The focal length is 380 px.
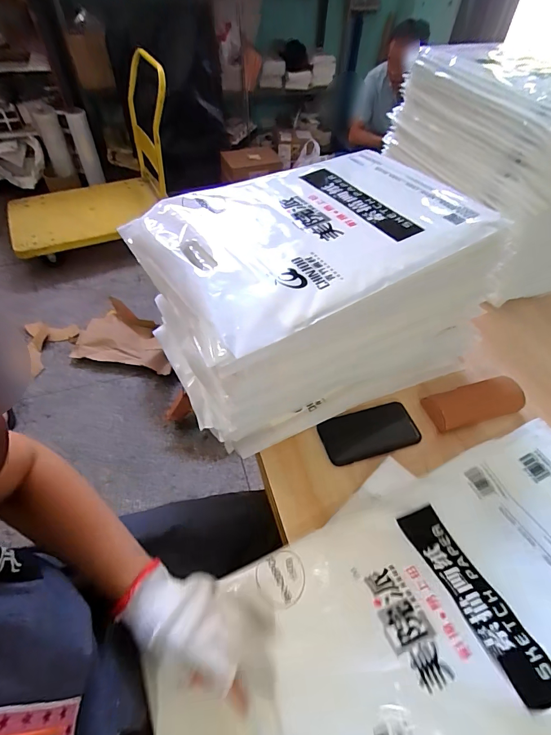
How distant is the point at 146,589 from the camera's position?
39.3cm

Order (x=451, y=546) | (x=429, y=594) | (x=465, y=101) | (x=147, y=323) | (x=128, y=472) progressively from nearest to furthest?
(x=429, y=594) → (x=451, y=546) → (x=465, y=101) → (x=128, y=472) → (x=147, y=323)

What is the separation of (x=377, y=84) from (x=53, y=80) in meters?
1.753

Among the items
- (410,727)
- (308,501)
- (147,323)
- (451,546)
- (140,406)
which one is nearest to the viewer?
(410,727)

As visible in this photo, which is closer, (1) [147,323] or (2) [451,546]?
(2) [451,546]

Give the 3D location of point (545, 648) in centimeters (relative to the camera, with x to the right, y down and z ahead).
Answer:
(26.8, 27.9, 37.4)

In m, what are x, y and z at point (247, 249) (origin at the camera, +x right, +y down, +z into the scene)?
(-0.033, -0.139, 0.443)

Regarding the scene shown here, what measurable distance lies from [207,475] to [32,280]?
56.08 inches

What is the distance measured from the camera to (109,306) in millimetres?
1854

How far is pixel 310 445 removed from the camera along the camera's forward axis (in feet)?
1.839

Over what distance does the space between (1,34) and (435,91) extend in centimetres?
225.0

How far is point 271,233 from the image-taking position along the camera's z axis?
47.6cm

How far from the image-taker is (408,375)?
0.636m

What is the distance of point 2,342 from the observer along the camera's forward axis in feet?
5.706

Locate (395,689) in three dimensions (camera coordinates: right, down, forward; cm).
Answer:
(11.3, 30.1, 35.3)

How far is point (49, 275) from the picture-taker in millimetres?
1994

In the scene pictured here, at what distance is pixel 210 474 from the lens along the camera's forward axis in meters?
1.356

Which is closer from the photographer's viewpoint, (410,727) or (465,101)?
(410,727)

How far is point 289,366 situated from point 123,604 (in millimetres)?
305

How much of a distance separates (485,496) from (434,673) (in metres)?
0.214

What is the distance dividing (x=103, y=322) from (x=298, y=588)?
1.567 meters

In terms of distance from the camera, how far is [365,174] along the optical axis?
60.5 cm

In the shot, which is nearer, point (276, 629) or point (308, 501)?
point (276, 629)
